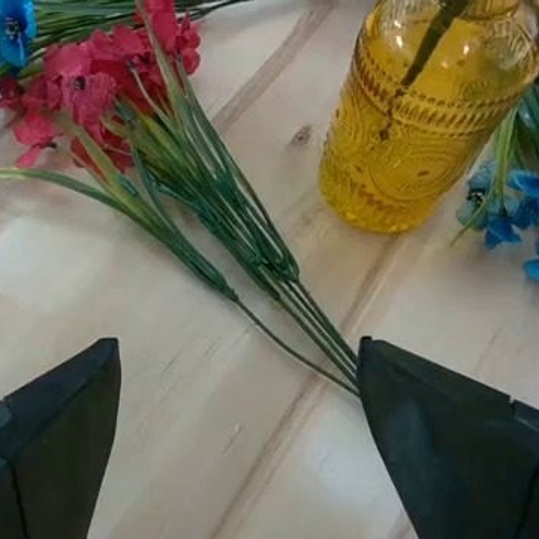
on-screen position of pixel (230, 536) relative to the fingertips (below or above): below
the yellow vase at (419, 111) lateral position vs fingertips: right 70 mm
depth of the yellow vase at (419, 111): 175 mm
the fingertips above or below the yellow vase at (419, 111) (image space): below
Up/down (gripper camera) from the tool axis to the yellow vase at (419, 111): up
